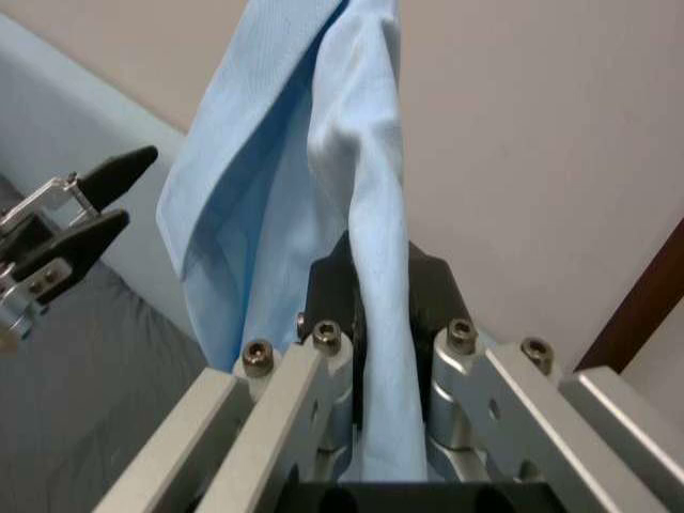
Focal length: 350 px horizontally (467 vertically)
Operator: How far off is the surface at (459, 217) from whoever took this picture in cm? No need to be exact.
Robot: 62
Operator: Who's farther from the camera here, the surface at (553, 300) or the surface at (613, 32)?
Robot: surface at (553, 300)
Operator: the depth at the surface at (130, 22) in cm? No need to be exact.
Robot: 79
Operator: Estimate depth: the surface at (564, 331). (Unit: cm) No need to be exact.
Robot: 59
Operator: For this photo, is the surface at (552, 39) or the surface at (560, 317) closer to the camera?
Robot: surface at (552, 39)
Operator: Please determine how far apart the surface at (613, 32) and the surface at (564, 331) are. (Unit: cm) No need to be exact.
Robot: 35
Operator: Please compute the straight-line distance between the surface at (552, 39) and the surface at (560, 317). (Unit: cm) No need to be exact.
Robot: 34
